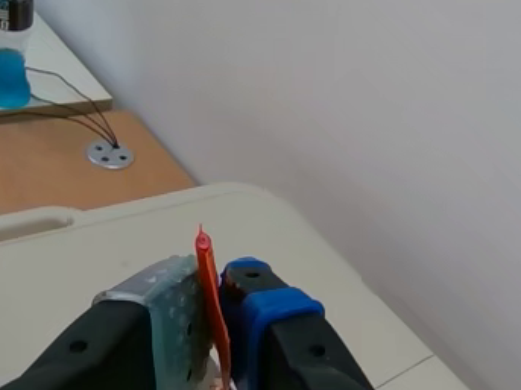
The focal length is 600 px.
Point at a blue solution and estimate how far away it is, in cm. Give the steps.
Position in the image: (9, 88)
Opposite edges: (8, 49), (8, 108)
Apparent span = 108 - 49 = 59 px
Actual span ≈ 9.3 cm
Depth = focal length · actual span / apparent span = 600 · 9.3 / 59 = 94.6 cm
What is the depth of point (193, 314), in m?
0.121
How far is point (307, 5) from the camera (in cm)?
71.2
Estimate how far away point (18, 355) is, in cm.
41.2
